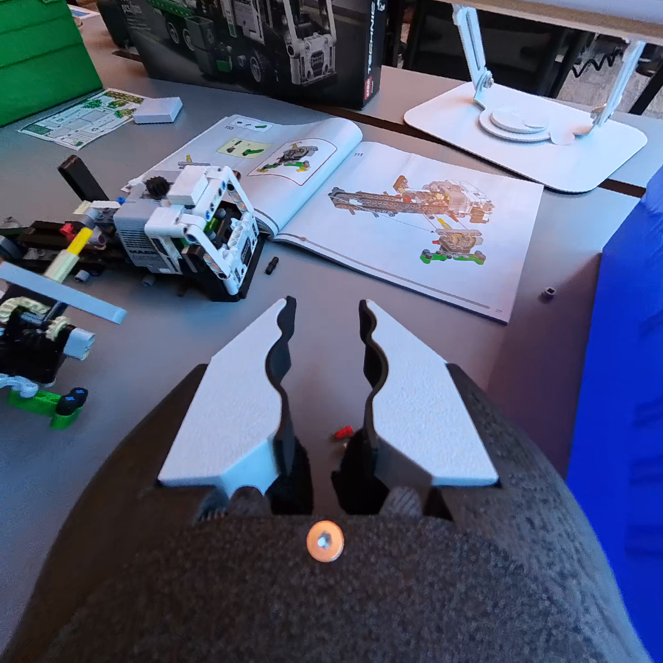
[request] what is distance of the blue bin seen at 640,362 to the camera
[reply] 13 centimetres.
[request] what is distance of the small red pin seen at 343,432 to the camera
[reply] 17 centimetres.
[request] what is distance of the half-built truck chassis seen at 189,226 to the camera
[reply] 18 centimetres.
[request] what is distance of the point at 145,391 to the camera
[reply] 19 centimetres.
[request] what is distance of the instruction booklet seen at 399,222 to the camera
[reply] 27 centimetres.
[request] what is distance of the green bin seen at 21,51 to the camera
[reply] 37 centimetres.
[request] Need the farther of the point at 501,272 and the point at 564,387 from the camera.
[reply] The point at 501,272.
